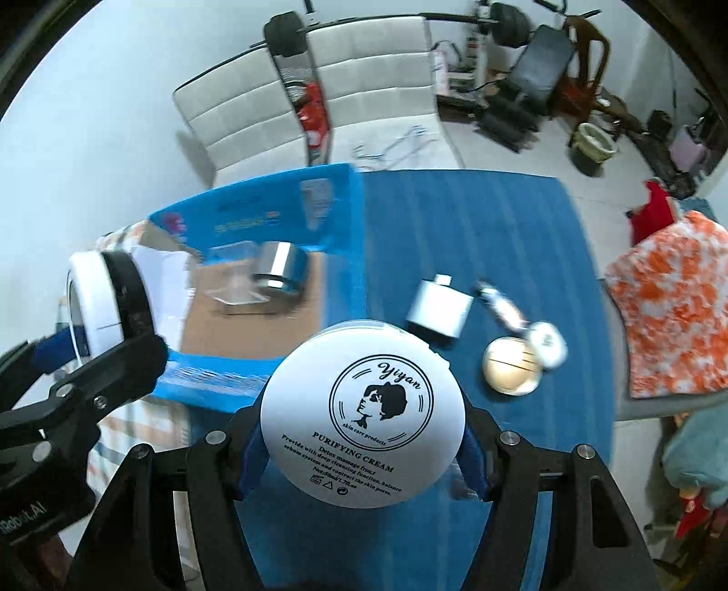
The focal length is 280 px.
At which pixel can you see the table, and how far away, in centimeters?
[478,218], 34.6 centimeters

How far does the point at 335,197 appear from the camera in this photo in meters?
0.282

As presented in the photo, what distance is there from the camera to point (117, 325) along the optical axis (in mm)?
103

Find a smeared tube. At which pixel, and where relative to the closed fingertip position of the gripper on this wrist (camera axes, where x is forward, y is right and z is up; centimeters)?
(501,305), offset (17.2, 16.4, 4.2)

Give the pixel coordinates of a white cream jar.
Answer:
(363, 416)

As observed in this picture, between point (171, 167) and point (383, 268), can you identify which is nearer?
point (383, 268)

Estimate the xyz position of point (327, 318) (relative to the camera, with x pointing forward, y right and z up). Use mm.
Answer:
(325, -37, -10)

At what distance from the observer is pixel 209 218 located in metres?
0.308

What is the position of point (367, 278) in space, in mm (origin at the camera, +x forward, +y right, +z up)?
(346, 10, 38)

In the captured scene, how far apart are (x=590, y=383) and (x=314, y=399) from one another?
0.357 meters

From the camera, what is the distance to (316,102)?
127.1cm

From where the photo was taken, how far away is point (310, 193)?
0.919 ft

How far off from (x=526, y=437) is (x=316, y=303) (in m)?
0.297

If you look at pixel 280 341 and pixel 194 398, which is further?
pixel 280 341

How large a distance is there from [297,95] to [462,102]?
958mm

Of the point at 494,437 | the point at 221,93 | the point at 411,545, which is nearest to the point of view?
the point at 494,437

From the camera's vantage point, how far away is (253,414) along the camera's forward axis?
8.4 cm

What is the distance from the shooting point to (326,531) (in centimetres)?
25.9

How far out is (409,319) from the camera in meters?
0.299

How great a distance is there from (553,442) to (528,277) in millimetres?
207
